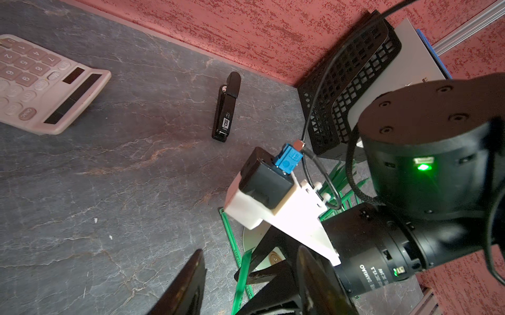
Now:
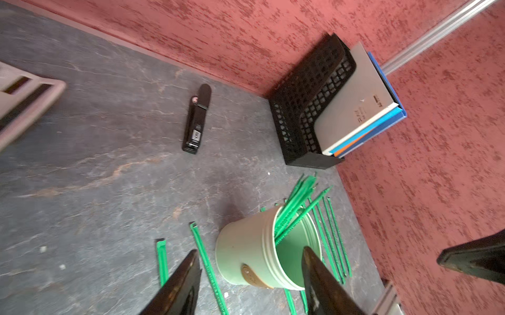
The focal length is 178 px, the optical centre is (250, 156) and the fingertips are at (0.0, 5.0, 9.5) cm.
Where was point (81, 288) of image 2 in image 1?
[126, 258]
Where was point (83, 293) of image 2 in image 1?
[127, 262]
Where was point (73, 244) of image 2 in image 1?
[118, 218]
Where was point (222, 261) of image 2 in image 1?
[248, 248]
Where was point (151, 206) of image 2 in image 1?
[184, 190]
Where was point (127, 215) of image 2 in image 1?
[163, 196]
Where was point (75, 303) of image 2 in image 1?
[121, 270]
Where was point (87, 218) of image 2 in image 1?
[130, 196]
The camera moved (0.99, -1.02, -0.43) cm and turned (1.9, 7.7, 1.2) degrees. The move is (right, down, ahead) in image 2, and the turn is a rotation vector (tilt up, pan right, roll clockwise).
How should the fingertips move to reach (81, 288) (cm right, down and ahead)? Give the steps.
Match in image 1: (126, 258)
Lens distortion: small
Without the rotation = (126, 258) rotated by (-1.9, -7.7, -1.2) degrees = (86, 282)
Parallax in y = 282 - 288 = -6 px, too small to triangulate
Estimated depth ≈ 21.5 cm
Right of the camera ≈ -20.5 cm
Down from the camera ≈ 15.1 cm
Offset = (right, down, depth) - fingertips = (-20.5, 15.1, 21.5) - (0.0, 5.0, 9.5) = (-20.5, 10.1, 12.0) cm
Is that point where the fingertips would close? no
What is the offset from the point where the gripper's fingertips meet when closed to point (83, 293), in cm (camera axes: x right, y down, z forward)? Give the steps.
Match in image 1: (127, 262)
Lens distortion: small
Without the rotation = (127, 262) rotated by (-1.9, -7.7, -1.2) degrees = (87, 286)
Parallax in y = 286 - 293 = -7 px, too small to triangulate
Estimated depth ≈ 21.5 cm
Right of the camera ≈ -20.3 cm
Down from the camera ≈ 15.6 cm
Offset = (right, down, depth) - fingertips = (-20.3, 15.6, 21.5) - (0.0, 5.0, 9.5) = (-20.3, 10.6, 12.0) cm
Is that point where the fingertips would close? no
